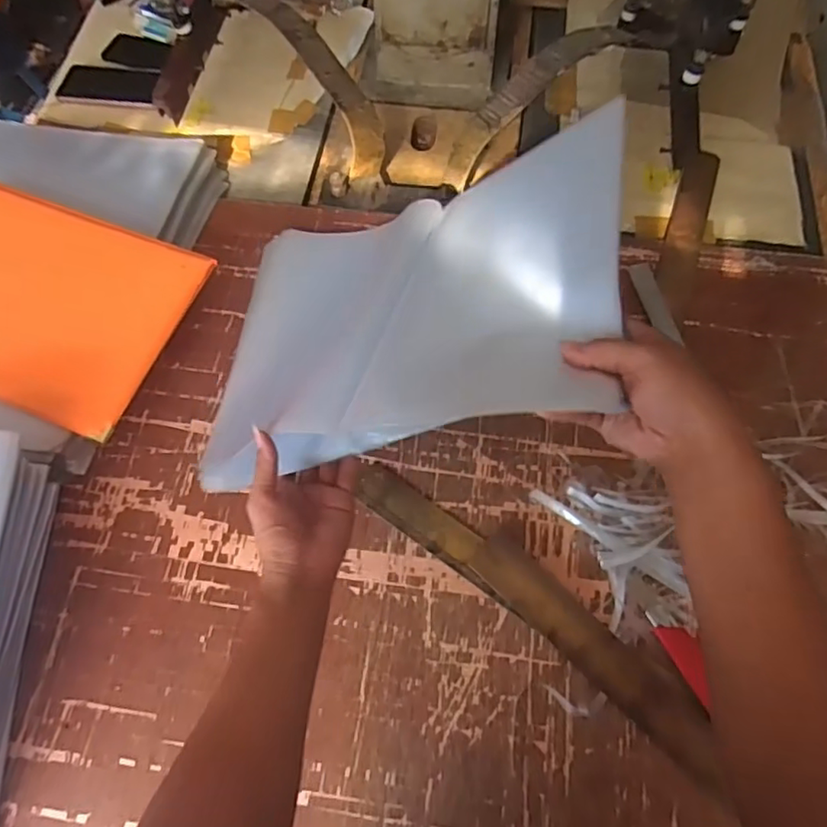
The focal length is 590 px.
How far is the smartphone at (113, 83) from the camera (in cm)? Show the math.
Opposite edges: (62, 81), (153, 89)
Actual span across the line of sight ≈ 14.2 cm
Span in the image = √((153 - 62)² + (89 - 81)²) = 91 px
Distance = focal length · actual span / span in the image = 590 · 14.2 / 91 = 92.1 cm
